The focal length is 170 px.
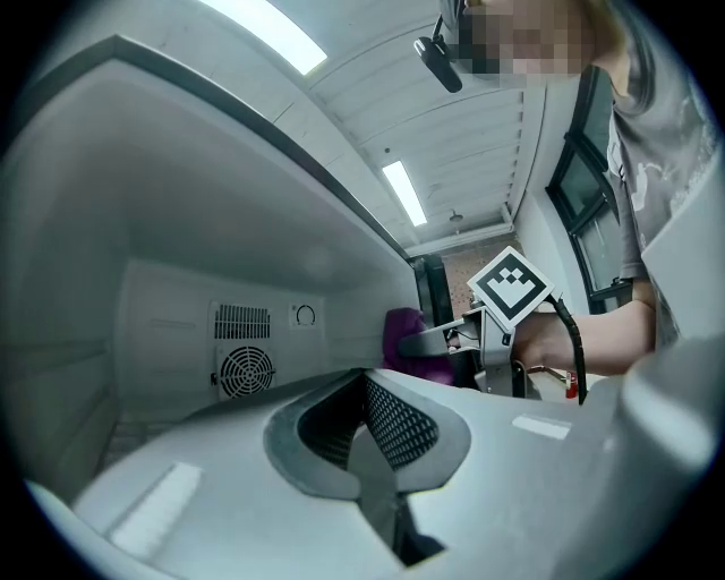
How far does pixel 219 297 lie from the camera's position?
0.201 m

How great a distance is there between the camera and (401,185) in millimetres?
1603

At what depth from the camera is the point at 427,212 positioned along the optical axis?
256.0 centimetres

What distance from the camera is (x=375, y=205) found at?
93.54 inches

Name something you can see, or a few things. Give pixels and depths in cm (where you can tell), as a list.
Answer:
- fan [245, 367]: 21.0 cm
- cloth [393, 329]

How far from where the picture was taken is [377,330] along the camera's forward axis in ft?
1.020

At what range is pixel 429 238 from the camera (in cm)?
335.7

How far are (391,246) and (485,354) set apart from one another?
16.0cm

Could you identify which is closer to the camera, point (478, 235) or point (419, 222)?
point (419, 222)

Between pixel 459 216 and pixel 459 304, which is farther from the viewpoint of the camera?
pixel 459 304

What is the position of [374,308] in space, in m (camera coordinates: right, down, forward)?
(0.022, 0.041, 0.321)

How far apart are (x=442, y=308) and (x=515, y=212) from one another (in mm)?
3323

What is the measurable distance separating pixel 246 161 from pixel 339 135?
5.470 ft

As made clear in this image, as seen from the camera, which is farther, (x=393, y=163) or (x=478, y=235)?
(x=478, y=235)

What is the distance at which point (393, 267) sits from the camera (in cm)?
26.5

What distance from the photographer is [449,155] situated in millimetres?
1541

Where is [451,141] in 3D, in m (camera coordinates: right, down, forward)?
(0.939, -1.551, 1.357)

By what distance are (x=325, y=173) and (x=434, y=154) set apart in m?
2.183
